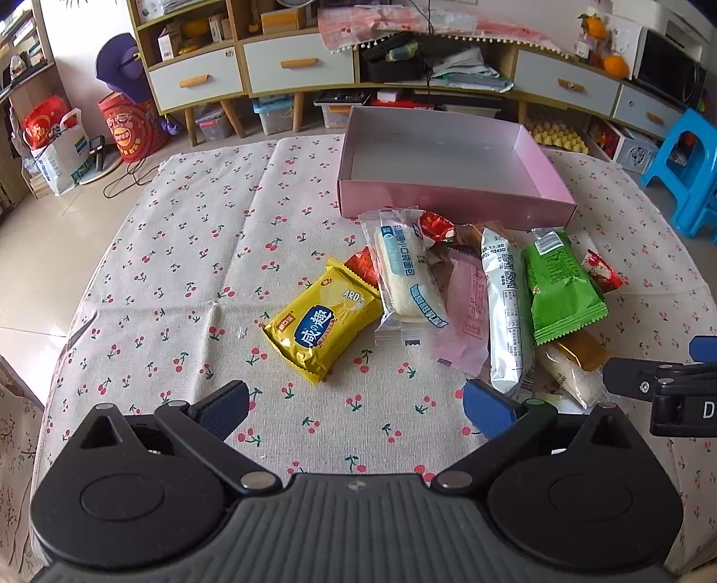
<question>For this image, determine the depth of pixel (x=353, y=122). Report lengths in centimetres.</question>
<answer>38.0 cm.</answer>
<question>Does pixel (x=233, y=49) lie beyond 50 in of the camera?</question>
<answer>No.</answer>
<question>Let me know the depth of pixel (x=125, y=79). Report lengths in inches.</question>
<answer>31.4 in.</answer>
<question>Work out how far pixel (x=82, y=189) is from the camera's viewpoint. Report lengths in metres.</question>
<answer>1.069 m.</answer>
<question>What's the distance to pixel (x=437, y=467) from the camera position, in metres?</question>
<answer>0.181 m.</answer>
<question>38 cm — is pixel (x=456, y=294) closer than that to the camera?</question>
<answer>Yes.</answer>
